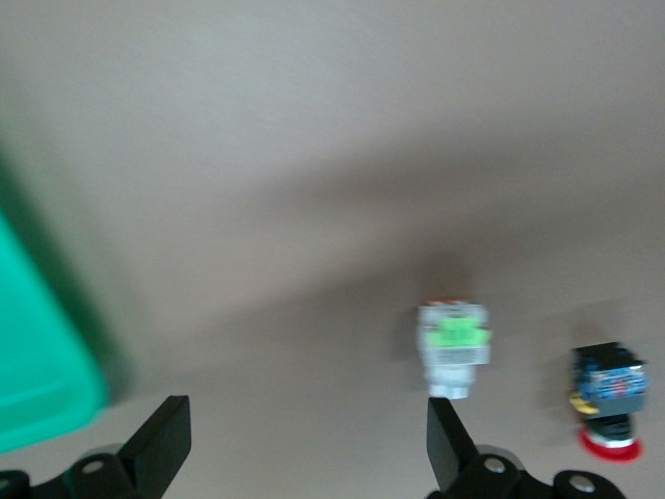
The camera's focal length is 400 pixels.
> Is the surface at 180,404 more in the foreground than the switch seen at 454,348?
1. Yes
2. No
1
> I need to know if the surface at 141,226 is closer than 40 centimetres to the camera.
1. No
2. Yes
2
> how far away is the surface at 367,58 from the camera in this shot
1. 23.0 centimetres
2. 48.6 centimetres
1
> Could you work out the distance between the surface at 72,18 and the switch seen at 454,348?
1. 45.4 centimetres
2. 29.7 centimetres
2
